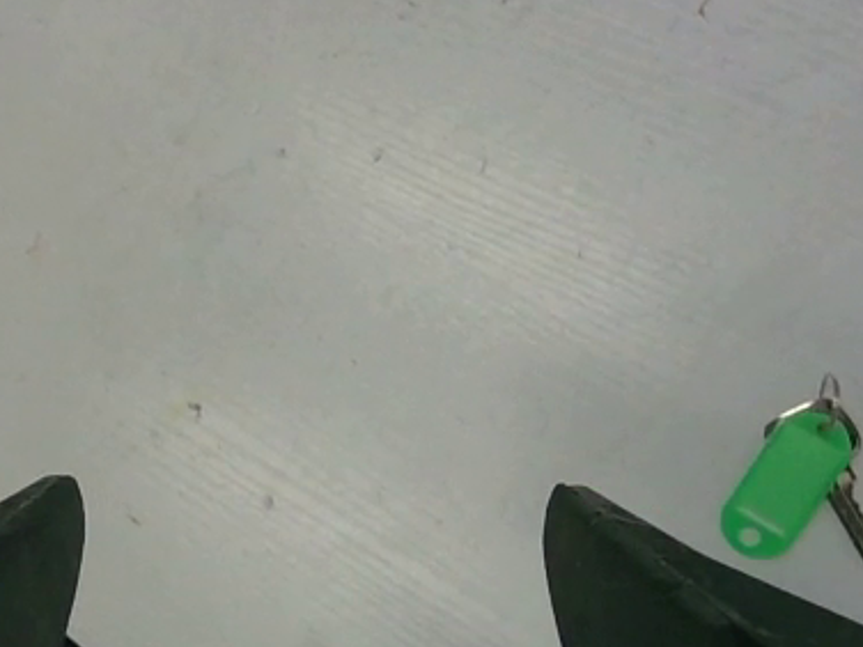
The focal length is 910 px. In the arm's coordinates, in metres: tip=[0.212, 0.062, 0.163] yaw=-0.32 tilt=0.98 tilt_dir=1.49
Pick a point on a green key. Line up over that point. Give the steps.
Green key: pixel (806, 453)
Going straight down, the gripper lands at: (486, 479)
Error right in the image ≈ 0.097 m
Error up in the image ≈ 0.008 m
Image right, in the arm's axes = (cos(yaw), sin(yaw)) = (cos(-0.32), sin(-0.32)) = (0.949, -0.315)
Image up, in the arm's axes = (-sin(yaw), cos(yaw)) = (0.315, 0.949)
Move = error right × image right + error up × image up = 0.097 × (0.949, -0.315) + 0.008 × (0.315, 0.949) = (0.095, -0.023) m
Target = tip + move = (0.212, 0.062) + (0.095, -0.023) = (0.307, 0.039) m
Length of the move = √(0.095² + (-0.023)²) = 0.098 m
Lined up before moving (within 0.02 m)? 0.098 ≥ 0.02, so no
